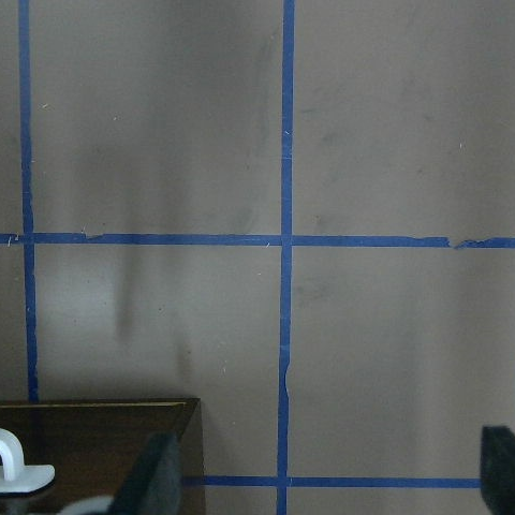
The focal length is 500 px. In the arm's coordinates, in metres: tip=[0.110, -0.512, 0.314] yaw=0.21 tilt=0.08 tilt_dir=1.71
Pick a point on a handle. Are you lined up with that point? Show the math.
Handle: at (1, 440)
Where the gripper would land: (302, 310)
Gap right in the image ≈ -0.215 m
Gap up in the image ≈ -0.068 m
Image right, in the arm's axes = (cos(yaw), sin(yaw)) = (cos(0.21), sin(0.21)) = (0.978, 0.208)
Image up, in the arm's axes = (-sin(yaw), cos(yaw)) = (-0.208, 0.978)
Move = gap right × image right + gap up × image up = -0.215 × (0.978, 0.208) + (-0.068) × (-0.208, 0.978) = (-0.196, -0.111) m
Target = tip + move = (0.110, -0.512) + (-0.196, -0.111) = (-0.086, -0.623) m
Distance to move = √((-0.196)² + (-0.111)²) = 0.225 m
Lined up (within 0.02 m)? 0.225 ≥ 0.02, so no
